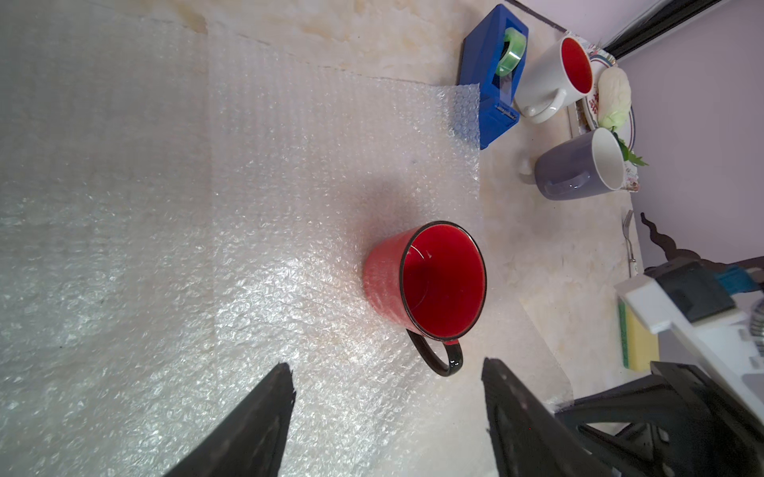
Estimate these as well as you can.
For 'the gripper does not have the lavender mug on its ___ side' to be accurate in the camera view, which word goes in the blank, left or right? left
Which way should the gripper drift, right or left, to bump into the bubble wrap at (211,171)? left
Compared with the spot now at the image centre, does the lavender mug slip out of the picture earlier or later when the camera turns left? earlier
